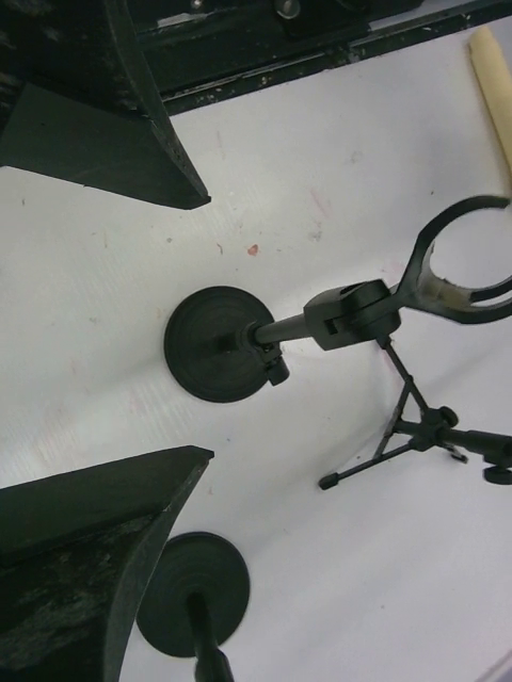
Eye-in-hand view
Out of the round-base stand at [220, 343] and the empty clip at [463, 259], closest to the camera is the round-base stand.
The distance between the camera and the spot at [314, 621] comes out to 42.8 centimeters.
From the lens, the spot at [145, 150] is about 10.5 centimeters away.
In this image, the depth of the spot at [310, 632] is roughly 42.6 centimeters.
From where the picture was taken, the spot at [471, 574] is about 48.0 centimeters away.
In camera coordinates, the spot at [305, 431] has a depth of 43.9 centimeters.
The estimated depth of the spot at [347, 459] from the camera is 44.9 centimeters.
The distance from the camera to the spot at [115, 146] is 10.2 centimeters.
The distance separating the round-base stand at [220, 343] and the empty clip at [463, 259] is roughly 32.0 centimeters.
